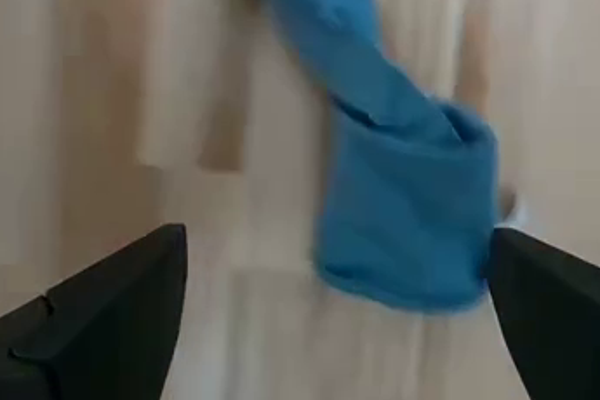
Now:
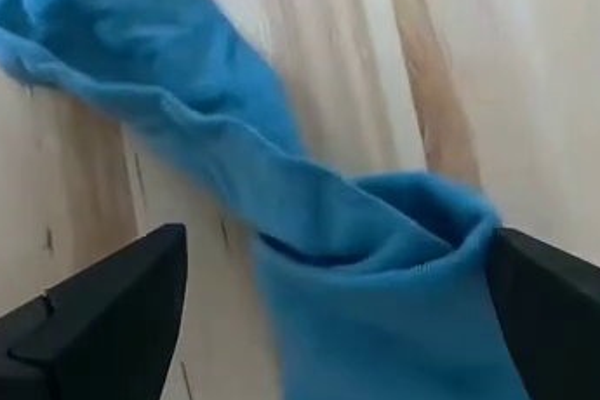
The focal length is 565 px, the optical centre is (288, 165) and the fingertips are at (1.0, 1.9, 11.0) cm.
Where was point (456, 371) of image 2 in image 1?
[444, 226]
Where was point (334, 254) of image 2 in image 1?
[393, 128]
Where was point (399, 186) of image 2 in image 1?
[438, 102]
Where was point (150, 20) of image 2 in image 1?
out of view
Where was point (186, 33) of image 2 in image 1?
out of view
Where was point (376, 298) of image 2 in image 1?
[413, 162]
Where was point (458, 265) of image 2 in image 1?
[467, 157]
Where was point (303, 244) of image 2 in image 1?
[376, 116]
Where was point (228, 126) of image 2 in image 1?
[349, 29]
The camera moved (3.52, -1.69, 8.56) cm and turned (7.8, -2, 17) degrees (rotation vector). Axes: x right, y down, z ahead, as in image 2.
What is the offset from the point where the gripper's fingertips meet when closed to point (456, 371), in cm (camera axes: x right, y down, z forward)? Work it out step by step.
In image 1: (444, 226)
Lens distortion: small
Without the rotation = (444, 226) rotated by (-7.8, 2, -17) degrees = (491, 252)
Parallax in y = 252 - 371 = -119 px
Pixels from centre = 252 - 165 = 87 px
Depth = (focal length * move down - pixels from centre * move ahead) / parallax = (565 * (-1.69) - 87 * 8.56) / (-119) = (-954.85 - 744.72) / (-119) = -1699.57 / (-119) = 14.3 cm
Right of the camera = (x - centre x) * depth / focal length = (456 - 288) * 14.3 / 565 = 4.3 cm
Down from the camera = (y - centre y) * depth / focal length = (371 - 165) * 14.3 / 565 = 5.2 cm
Offset = (right, down, depth) - fingertips = (4.3, 5.2, 14.3) - (1.0, 1.9, 11.0) = (3.3, 3.3, 3.3) cm
Is that point where the fingertips would close? no
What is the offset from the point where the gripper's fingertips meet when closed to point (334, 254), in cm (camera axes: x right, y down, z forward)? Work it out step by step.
In image 1: (393, 128)
Lens distortion: small
Without the rotation = (393, 128) rotated by (-7.8, 2, -17) degrees = (409, 172)
Parallax in y = 172 - 254 = -82 px
Pixels from centre = 172 - 165 = 7 px
Depth = (focal length * move down - pixels from centre * move ahead) / parallax = (565 * (-1.69) - 7 * 8.56) / (-82) = (-954.85 - 59.92) / (-82) = -1014.77 / (-82) = 12.4 cm
Right of the camera = (x - centre x) * depth / focal length = (334 - 288) * 12.4 / 565 = 1.0 cm
Down from the camera = (y - centre y) * depth / focal length = (254 - 165) * 12.4 / 565 = 2.0 cm
Offset = (right, down, depth) - fingertips = (1.0, 2.0, 12.4) - (1.0, 1.9, 11.0) = (0.0, 0.1, 1.4) cm
Is that point where the fingertips would close? maybe
